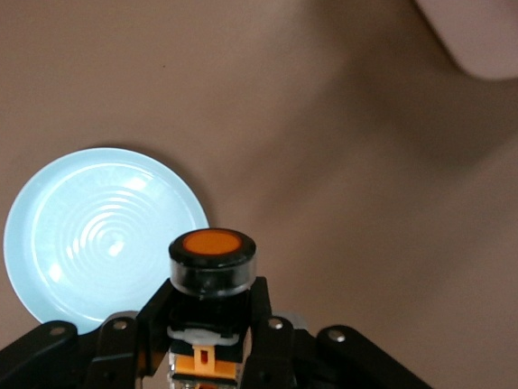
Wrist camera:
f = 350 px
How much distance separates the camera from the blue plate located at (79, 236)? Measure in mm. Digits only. 322
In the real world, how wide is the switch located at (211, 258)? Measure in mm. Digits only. 29
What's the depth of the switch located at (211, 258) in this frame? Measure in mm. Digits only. 119
